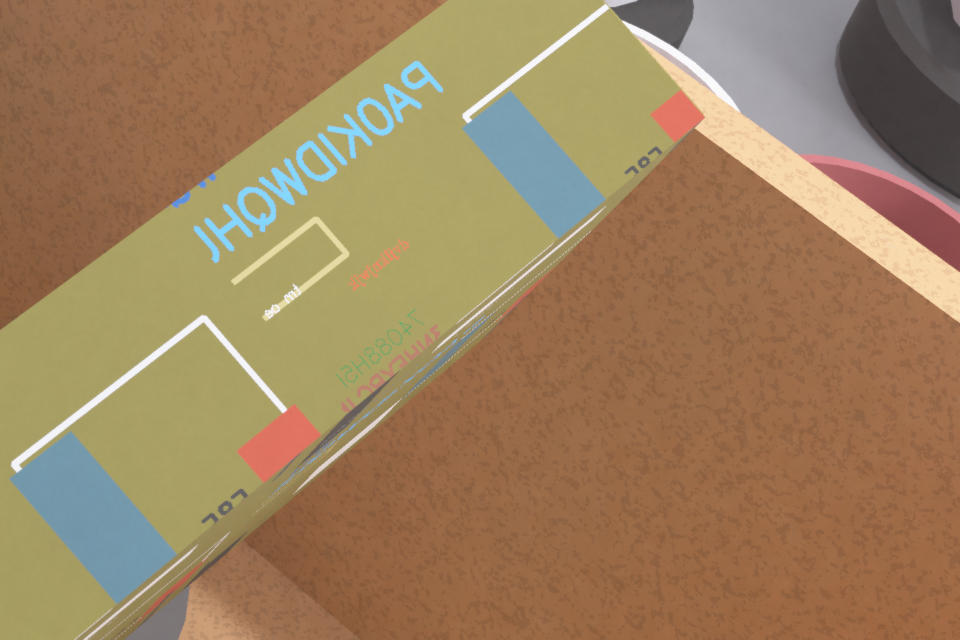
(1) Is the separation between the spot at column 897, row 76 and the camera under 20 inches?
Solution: No
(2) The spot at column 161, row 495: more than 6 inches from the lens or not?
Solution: Yes
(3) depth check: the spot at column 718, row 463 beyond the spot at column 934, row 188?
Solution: No
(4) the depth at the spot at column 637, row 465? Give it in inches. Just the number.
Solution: 19.7
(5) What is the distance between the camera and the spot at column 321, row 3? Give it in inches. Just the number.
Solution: 19.7
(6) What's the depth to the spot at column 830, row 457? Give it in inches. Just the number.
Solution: 18.6
